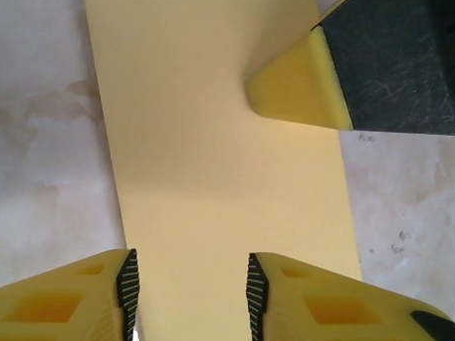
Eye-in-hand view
Query: How far away does the thin yellow-orange paper sheet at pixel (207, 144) sit from the point where this was shot in m? Reply in plain English.
Result: 0.17 metres, roughly.
Query: does the gripper's pointing line pass within 0.02 metres of the thin yellow-orange paper sheet
Yes or no?
Result: yes
